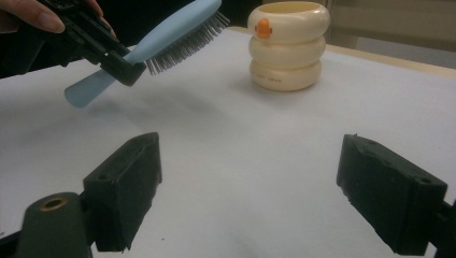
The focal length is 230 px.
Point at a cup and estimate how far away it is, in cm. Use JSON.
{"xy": [288, 43], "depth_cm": 28.0}
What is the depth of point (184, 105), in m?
0.308
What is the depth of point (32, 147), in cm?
25.7
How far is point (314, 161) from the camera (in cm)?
21.7
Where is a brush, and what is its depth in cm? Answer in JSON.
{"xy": [177, 29], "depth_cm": 23.3}
